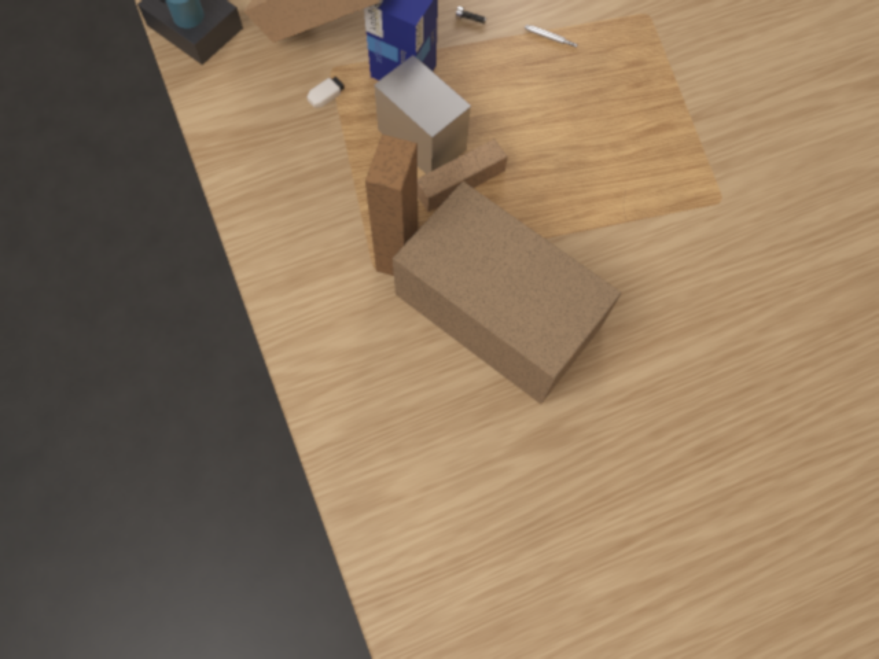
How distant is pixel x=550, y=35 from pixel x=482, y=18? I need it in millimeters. 69
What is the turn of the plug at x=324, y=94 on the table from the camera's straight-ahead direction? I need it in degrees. 46
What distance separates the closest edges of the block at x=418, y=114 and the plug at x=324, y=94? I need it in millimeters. 53
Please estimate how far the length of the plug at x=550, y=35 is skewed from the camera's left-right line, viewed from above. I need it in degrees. 24
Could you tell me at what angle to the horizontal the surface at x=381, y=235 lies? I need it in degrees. 90
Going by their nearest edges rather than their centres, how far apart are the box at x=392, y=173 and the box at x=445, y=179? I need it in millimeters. 29
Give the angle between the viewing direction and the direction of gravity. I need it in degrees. 21
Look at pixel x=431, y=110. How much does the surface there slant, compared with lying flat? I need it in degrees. 0
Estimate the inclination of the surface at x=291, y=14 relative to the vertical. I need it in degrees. 0
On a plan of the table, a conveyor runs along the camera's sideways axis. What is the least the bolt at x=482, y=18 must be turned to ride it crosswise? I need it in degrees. 73
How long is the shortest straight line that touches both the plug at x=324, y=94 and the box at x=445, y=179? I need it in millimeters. 129
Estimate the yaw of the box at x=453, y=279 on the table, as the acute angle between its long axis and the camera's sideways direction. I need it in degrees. 39
